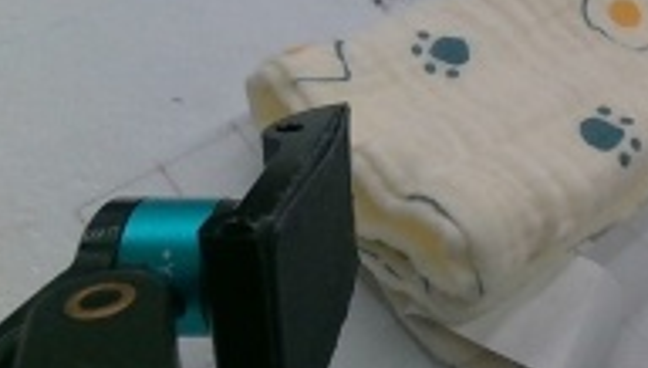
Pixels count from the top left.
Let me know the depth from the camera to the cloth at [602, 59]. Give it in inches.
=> 6.8
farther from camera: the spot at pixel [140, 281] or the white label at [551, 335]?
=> white label at [551, 335]
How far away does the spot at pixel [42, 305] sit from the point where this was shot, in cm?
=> 7.3
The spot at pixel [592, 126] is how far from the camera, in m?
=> 0.155
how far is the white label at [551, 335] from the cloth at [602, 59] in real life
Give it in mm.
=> 71
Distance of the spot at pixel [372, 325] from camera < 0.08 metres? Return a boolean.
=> False
